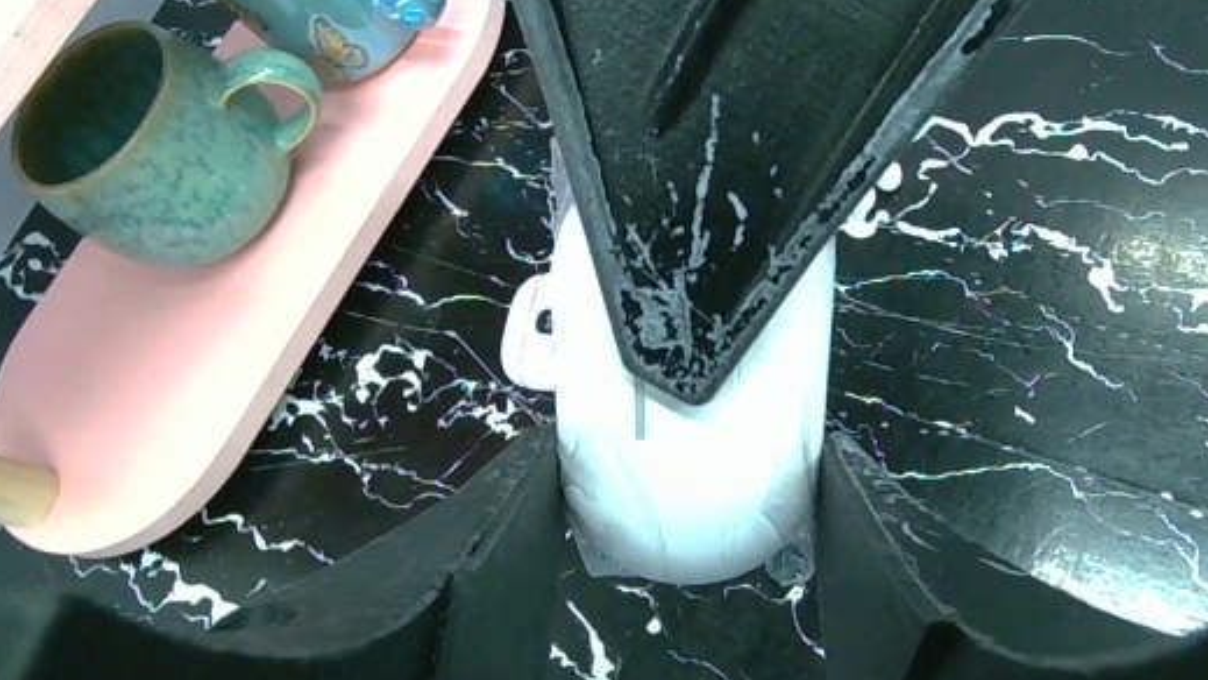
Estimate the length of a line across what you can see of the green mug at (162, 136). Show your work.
Physical span ≈ 10.6 cm
Edge pixels: (136, 260), (183, 37)
Span in pixels = sqrt((183 - 136)^2 + (260 - 37)^2) = 228 px
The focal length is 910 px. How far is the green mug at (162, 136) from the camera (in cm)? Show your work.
Depth = focal length * physical span / span in pixels = 910 * 10.6 / 228 = 42.3 cm
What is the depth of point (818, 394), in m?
0.132
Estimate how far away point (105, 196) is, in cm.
39.1
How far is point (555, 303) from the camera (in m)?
0.123
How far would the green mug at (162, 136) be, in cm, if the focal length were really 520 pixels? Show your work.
Depth = focal length * physical span / span in pixels = 520 * 10.6 / 228 = 24.2 cm
